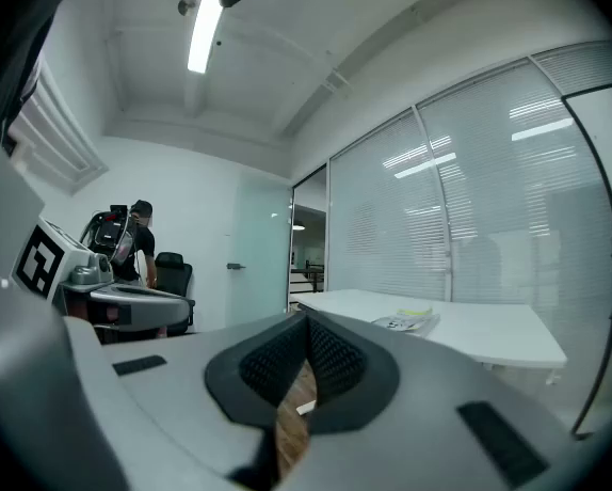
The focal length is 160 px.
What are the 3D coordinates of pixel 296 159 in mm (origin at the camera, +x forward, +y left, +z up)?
(2428, 151, 1417)

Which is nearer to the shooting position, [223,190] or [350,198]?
[350,198]

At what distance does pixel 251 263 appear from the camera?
6.734 ft

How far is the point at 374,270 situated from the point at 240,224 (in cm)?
169.6

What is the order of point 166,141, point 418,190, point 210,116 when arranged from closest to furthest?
point 418,190
point 166,141
point 210,116

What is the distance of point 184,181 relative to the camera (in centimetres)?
166.3

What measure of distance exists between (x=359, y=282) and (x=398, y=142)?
3.980 ft

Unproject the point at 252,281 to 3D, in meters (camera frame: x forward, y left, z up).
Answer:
(2.040, 0.706, -0.476)

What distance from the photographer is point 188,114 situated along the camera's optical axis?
65.19 inches

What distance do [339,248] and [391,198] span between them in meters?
0.663

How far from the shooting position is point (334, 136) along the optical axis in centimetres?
171.6

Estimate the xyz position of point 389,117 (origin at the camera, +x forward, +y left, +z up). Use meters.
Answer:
(1.065, -0.745, 1.108)

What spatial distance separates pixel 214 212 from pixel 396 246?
2.018 m

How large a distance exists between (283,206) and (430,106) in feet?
7.006

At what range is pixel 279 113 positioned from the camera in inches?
81.23

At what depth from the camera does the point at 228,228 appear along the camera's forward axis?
1934 millimetres

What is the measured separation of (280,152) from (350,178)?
1643mm

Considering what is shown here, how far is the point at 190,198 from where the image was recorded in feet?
5.569

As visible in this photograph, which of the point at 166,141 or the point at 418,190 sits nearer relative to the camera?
the point at 418,190

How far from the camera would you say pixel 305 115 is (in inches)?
87.24

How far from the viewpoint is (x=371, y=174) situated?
128.5 centimetres

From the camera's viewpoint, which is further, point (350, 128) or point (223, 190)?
point (223, 190)

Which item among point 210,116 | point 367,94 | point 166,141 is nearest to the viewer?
point 367,94
